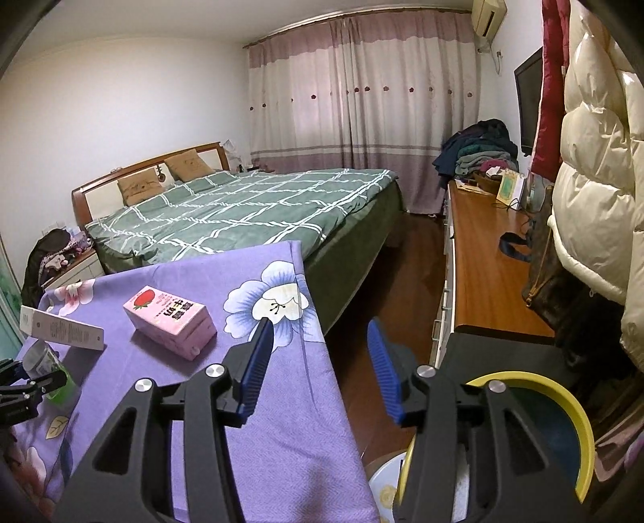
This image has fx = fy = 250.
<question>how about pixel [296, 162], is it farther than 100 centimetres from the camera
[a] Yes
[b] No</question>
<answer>[a]</answer>
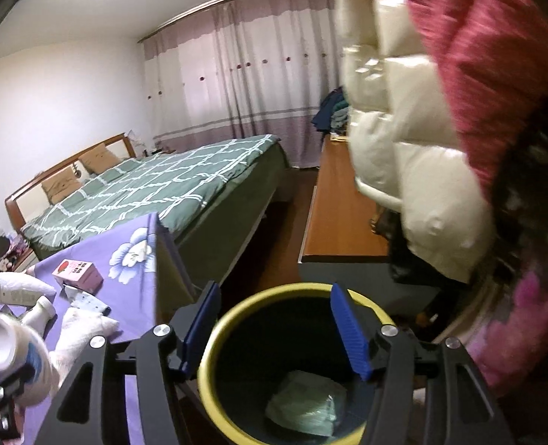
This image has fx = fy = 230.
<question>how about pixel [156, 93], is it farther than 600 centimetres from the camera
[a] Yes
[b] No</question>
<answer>[b]</answer>
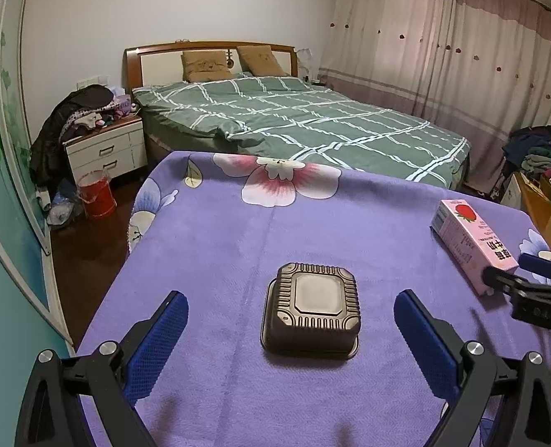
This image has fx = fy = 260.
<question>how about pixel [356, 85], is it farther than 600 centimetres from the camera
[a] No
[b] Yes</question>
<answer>[a]</answer>
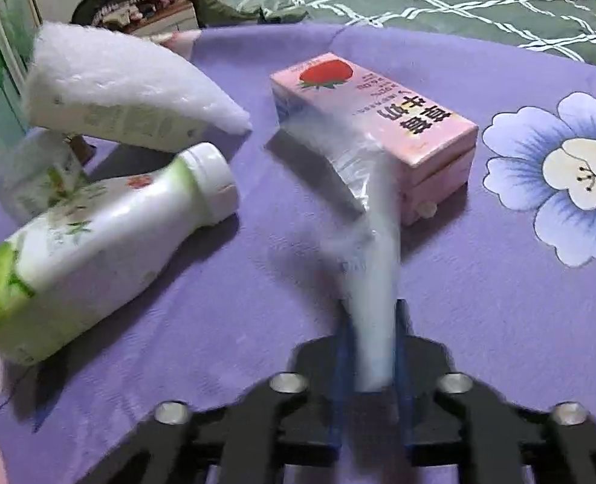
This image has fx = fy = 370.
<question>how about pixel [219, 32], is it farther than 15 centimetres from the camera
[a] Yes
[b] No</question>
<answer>[a]</answer>
